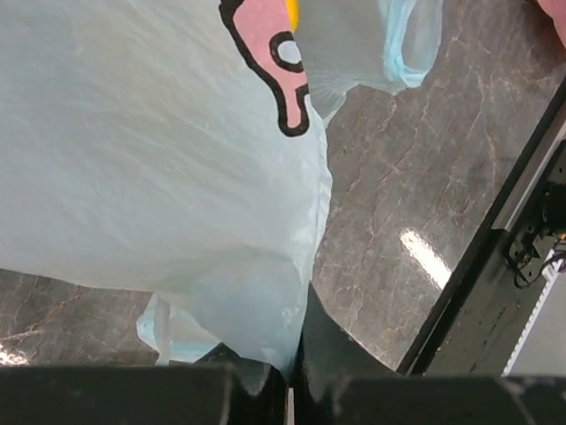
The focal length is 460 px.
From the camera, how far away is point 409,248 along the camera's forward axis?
0.458 meters

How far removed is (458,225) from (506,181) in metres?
0.102

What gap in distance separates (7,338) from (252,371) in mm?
275

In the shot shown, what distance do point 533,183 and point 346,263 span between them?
30.0 centimetres

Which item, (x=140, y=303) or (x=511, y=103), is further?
(x=511, y=103)

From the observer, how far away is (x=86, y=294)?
1.009ft

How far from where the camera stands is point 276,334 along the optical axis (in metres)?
0.094

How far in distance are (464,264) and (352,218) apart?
0.177 m

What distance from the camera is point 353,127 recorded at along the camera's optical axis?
1.380 ft

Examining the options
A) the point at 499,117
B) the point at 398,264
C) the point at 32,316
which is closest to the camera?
the point at 32,316

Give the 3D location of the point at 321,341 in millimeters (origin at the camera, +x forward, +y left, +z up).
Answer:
(91, -8, -26)

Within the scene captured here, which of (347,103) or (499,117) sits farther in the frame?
(499,117)

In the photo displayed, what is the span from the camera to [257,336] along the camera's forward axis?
9.3 centimetres

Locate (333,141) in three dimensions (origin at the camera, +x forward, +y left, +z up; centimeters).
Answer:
(40.9, -4.6, 6.3)

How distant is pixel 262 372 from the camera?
7.5 cm

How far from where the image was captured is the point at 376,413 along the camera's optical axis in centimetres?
3.1

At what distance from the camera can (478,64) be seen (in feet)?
1.670

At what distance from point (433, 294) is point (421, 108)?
0.196 meters

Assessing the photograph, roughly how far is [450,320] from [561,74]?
1.215 ft

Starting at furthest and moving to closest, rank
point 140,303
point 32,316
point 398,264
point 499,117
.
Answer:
point 499,117, point 398,264, point 140,303, point 32,316

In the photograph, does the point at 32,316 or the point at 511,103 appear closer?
the point at 32,316

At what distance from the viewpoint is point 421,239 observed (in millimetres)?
467

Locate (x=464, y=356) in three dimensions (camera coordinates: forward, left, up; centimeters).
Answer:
(49.9, -20.5, -16.2)
